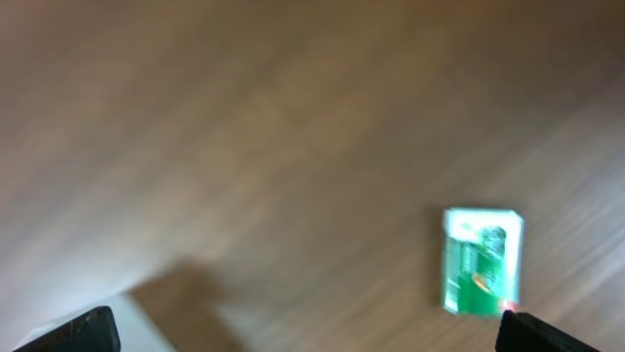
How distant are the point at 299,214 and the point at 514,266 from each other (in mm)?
193

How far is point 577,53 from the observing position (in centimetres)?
34.9

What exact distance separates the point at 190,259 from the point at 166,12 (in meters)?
0.26

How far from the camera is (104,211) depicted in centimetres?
41.7

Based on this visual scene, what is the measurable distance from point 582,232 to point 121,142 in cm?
45.0

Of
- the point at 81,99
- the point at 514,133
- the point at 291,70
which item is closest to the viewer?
the point at 514,133

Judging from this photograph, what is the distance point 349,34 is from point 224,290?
0.28 metres

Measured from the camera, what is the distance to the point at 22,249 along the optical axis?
430 mm

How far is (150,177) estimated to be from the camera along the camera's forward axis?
410 mm

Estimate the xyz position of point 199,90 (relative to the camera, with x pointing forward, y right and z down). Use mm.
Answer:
(406, -115, -87)

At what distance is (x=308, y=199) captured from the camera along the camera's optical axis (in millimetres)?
382

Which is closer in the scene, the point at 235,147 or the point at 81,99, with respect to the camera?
the point at 235,147

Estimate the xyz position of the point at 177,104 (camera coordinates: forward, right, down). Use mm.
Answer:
(409, -138, -73)

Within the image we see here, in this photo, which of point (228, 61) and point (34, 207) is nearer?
point (228, 61)

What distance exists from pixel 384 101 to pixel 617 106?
202 millimetres

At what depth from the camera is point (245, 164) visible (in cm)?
39.4

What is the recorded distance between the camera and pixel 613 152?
0.34 metres

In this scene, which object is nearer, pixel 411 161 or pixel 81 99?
pixel 411 161

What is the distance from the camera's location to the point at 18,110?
0.44 metres

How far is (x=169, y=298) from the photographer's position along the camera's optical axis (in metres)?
0.40

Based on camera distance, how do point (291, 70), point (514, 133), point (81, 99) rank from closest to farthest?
point (514, 133)
point (291, 70)
point (81, 99)

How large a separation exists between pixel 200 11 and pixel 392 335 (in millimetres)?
371

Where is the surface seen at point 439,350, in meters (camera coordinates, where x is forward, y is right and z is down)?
(0.356, 0.115, 0.158)
